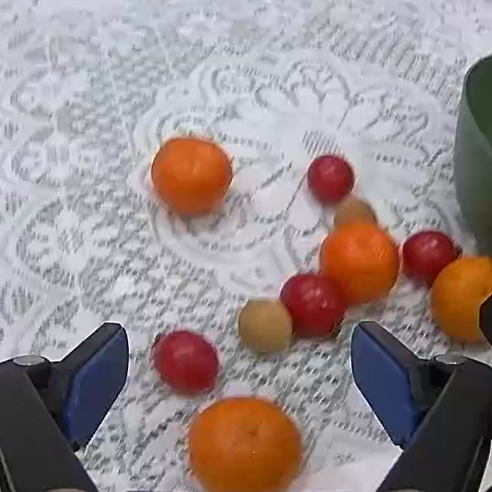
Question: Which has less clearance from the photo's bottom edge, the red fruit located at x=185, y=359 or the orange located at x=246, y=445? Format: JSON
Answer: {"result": "the orange"}

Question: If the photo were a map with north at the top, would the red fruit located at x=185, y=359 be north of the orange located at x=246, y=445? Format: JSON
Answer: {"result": "yes"}

